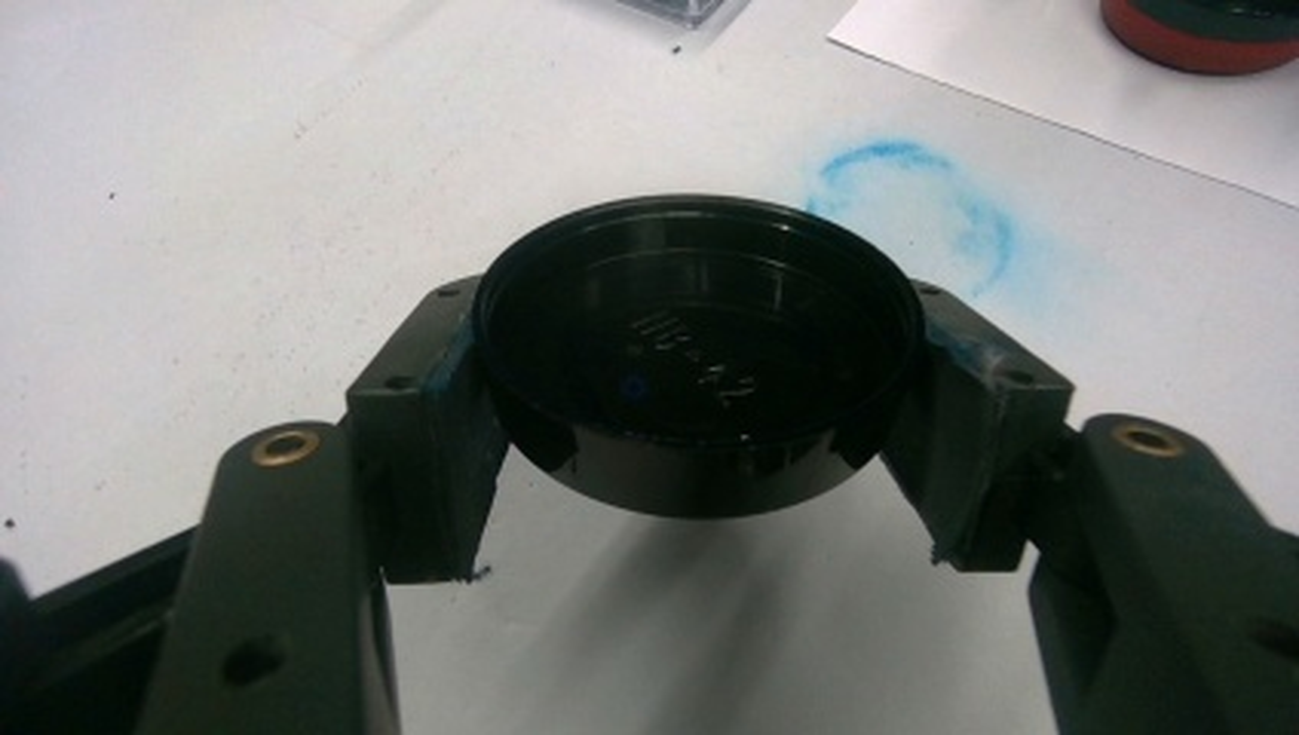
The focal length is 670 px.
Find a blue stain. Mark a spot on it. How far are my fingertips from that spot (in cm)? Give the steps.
Where the fingertips would meet: pixel (679, 339), depth ≈ 10.8 cm
Blue stain: pixel (896, 191), depth ≈ 15.8 cm
Forward = object depth - fingertip depth = 15.8 - 10.8 = 5.0 cm
Right of the fingertips ≈ 5.4 cm
Down from the fingertips ≈ -3.7 cm
Distance = √(forward² + right² + down²) = √(5.0² + 5.4² + (-3.7)²) = 8.2 cm
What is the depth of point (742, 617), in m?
0.120
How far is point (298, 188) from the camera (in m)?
0.182
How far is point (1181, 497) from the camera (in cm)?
6.2
